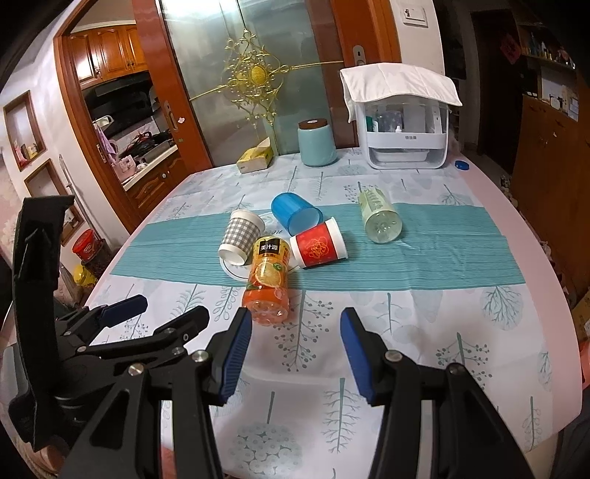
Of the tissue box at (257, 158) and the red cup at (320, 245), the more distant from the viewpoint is the tissue box.
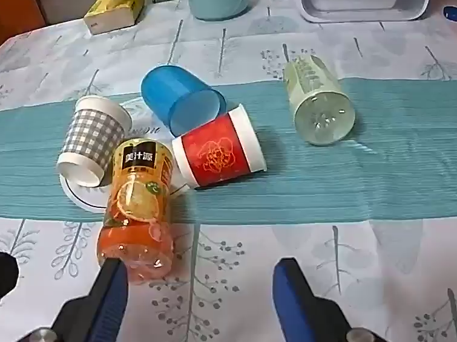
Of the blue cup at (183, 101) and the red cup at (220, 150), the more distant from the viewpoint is the blue cup.
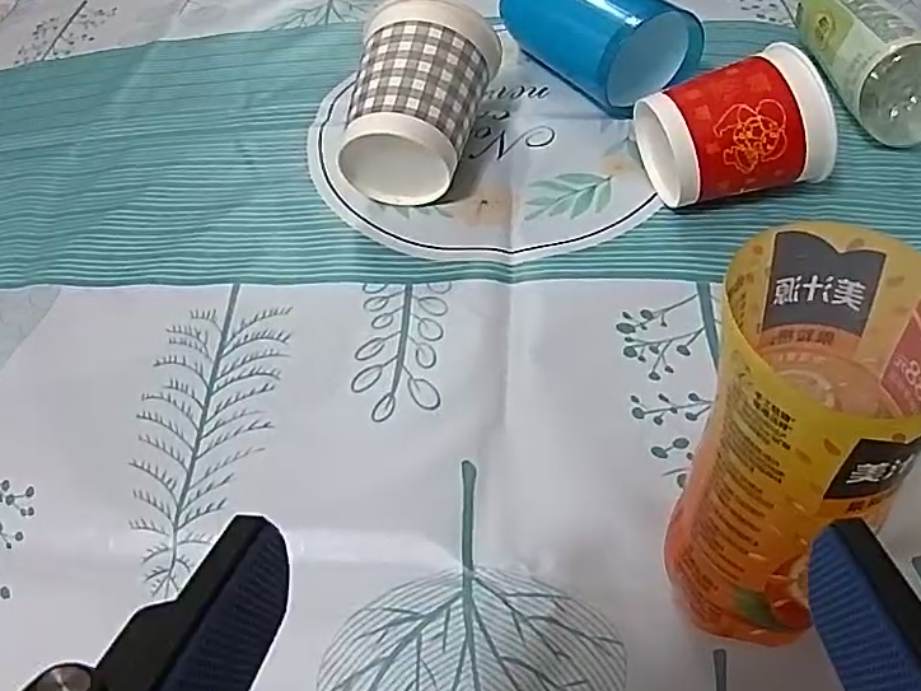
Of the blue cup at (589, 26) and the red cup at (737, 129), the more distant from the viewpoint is the blue cup.
